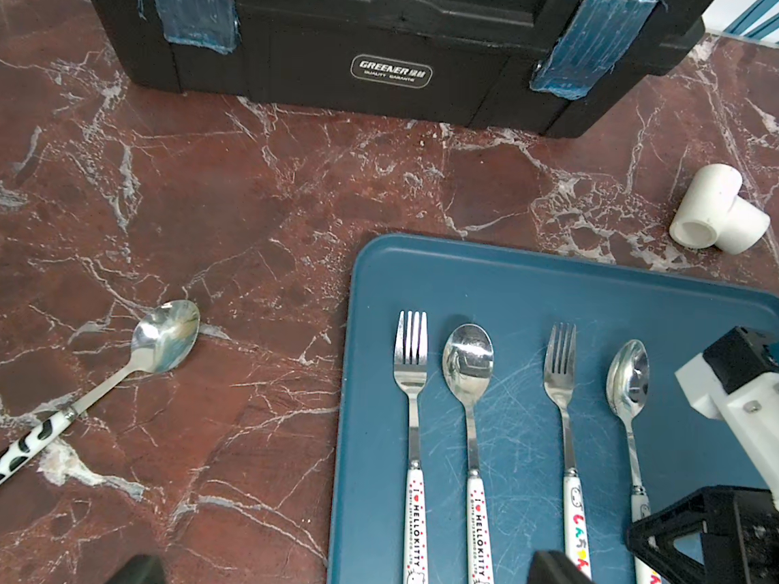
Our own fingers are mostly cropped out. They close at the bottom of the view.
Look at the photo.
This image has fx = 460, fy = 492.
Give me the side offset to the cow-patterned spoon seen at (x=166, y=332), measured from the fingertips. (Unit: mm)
110mm to the left

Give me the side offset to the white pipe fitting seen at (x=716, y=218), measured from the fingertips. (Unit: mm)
298mm to the right

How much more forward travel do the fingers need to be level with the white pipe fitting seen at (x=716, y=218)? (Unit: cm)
29.8cm

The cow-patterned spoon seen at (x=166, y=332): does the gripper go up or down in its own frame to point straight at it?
down

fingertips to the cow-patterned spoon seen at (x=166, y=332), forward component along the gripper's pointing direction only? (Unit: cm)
18.5cm

